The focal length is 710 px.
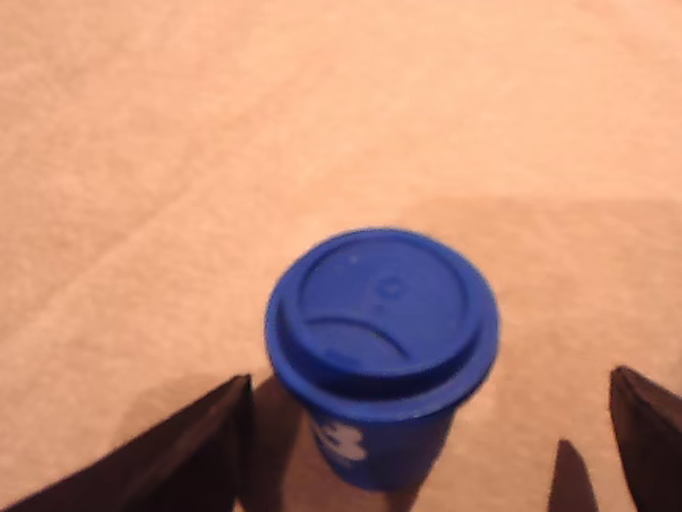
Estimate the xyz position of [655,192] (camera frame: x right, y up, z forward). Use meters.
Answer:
(0.082, 0.017, 0.180)

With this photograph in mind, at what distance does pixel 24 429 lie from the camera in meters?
0.13

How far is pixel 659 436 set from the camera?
102 millimetres

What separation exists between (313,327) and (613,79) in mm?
144

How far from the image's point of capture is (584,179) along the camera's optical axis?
180 mm

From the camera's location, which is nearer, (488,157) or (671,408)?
(671,408)

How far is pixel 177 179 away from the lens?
16.5 centimetres

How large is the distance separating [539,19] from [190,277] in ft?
0.44

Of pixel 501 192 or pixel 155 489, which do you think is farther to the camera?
pixel 501 192

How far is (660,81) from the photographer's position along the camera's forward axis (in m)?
0.20

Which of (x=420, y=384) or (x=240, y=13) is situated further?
(x=240, y=13)

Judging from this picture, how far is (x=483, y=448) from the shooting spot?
0.14 meters

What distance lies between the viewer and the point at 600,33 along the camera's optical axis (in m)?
0.21

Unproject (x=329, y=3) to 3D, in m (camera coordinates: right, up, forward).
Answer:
(-0.003, 0.073, 0.206)

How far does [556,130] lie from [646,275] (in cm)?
4.8

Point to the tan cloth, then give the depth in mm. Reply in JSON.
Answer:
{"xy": [286, 57], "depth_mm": 192}

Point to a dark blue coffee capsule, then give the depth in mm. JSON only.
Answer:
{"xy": [382, 348], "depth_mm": 99}

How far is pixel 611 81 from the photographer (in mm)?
202

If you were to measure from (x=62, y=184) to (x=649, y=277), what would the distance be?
135 millimetres
